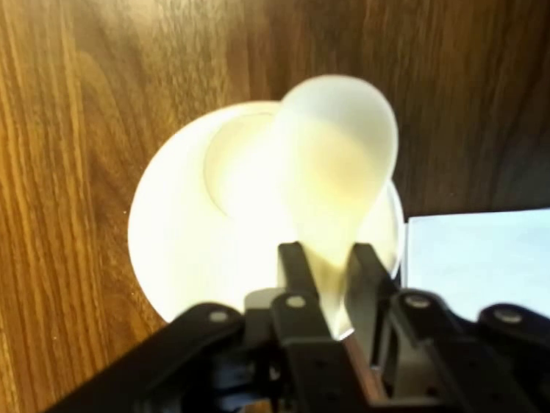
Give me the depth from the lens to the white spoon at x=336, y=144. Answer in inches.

Measured from the camera, the white spoon at x=336, y=144 is 7.0 in away.

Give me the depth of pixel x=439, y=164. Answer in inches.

Measured from the camera, pixel x=439, y=164 is 11.3 in away.

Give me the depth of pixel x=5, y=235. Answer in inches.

Measured from the camera, pixel x=5, y=235 is 11.6 in away.

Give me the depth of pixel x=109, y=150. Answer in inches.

Measured from the camera, pixel x=109, y=150 is 11.0 in away.

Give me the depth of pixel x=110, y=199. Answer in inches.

Measured from the camera, pixel x=110, y=199 is 11.4 in away.

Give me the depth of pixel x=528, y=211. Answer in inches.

Measured from the camera, pixel x=528, y=211 is 11.6 in away.

